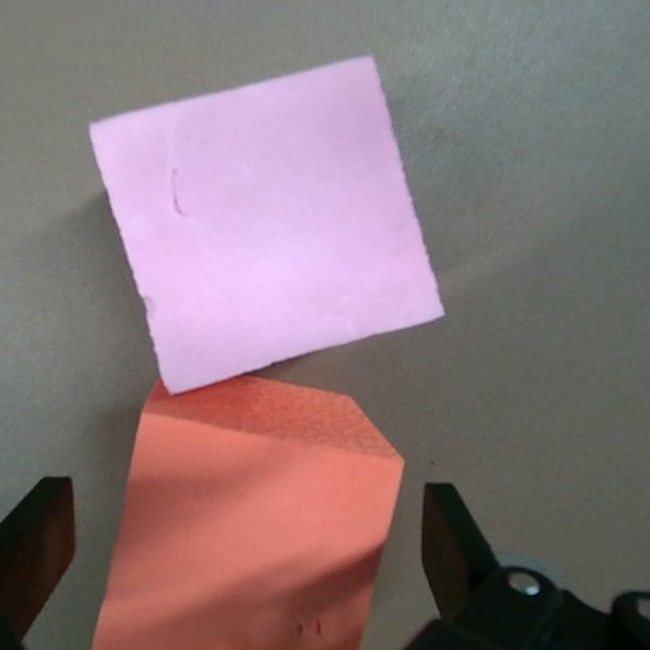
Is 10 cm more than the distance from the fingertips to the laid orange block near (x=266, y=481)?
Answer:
yes
